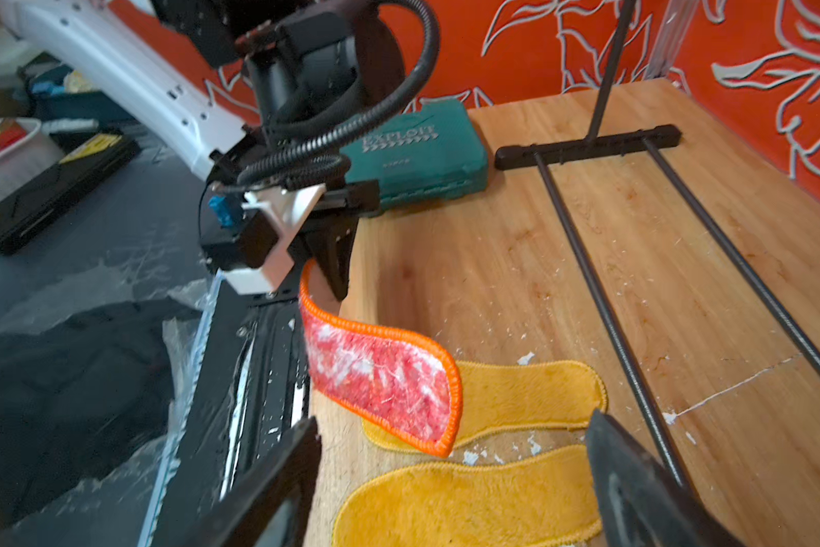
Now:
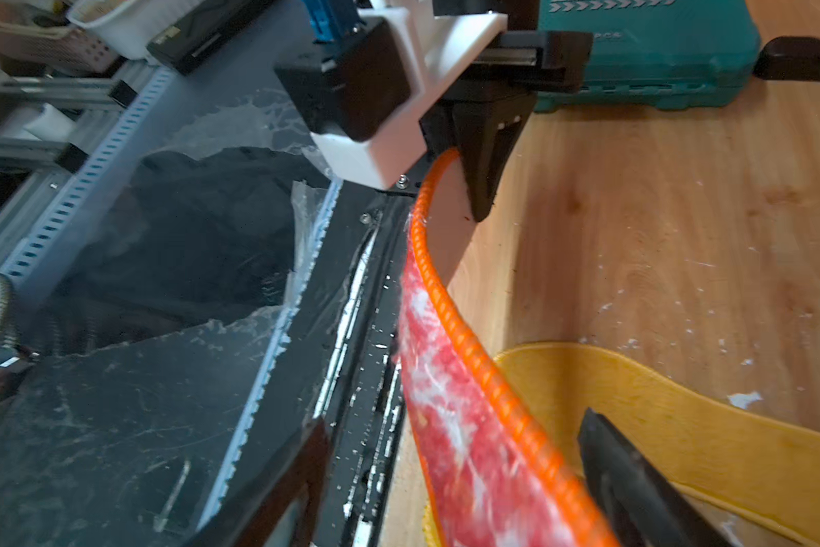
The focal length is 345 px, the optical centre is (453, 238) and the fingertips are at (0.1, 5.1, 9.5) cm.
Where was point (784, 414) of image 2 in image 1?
[546, 358]
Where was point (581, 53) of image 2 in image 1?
[373, 192]
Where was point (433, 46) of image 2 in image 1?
[286, 210]
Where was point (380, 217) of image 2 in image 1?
[255, 327]
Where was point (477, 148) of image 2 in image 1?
[326, 255]
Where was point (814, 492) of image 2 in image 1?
[565, 395]
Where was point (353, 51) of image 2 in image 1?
[247, 228]
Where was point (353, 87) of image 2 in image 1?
[249, 244]
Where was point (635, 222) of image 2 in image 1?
[446, 273]
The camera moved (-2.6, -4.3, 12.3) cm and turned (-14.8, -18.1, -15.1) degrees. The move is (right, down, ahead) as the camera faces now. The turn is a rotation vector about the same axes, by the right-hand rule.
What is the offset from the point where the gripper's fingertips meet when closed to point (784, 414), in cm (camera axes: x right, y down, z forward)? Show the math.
Match in image 1: (546, 358)
Lens distortion: small
With the camera's turn undone = (546, 358) rotated by (14.8, 18.1, 15.1) degrees = (639, 310)
Parallax in x = 639 - 784 = -145 px
Pixels from centre = 639 - 453 = 186 px
Depth = (focal length × move right - pixels from centre × move ahead) / parallax = (345 × (-2.6) - 186 × 12.3) / (-145) = (-897 - 2287.8) / (-145) = -3184.8 / (-145) = 22.0 cm
Right of the camera ≈ 21.1 cm
Down from the camera ≈ 10.5 cm
From the fingertips = (right, down, depth) - fingertips = (21.1, 10.5, 22.0) - (0.1, 5.1, 9.5) = (21.0, 5.4, 12.5) cm
If I closed now, would that point be between the fingertips? no
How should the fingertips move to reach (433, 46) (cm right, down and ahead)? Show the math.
Match in image 1: (286, 210)
Lens distortion: small, but non-square pixels can throw off triangulation
Estimated depth ≈ 13.1 cm
Right of the camera ≈ -0.8 cm
Down from the camera ≈ -6.8 cm
From the fingertips = (right, down, depth) - fingertips = (-0.8, -6.8, 13.1) - (0.1, 5.1, 9.5) = (-0.9, -11.9, 3.6) cm
If I closed now, would that point be between the fingertips? no
